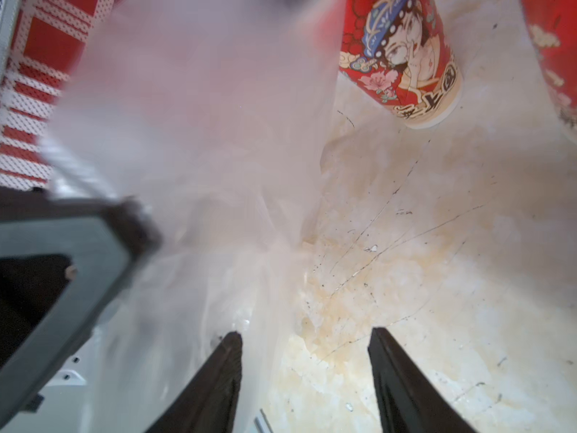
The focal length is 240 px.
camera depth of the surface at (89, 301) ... 2.8 inches
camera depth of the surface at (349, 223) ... 10.8 inches
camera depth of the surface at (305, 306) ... 11.9 inches
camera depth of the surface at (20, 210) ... 2.7 inches
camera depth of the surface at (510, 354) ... 5.9 inches
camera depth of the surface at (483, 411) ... 6.1 inches
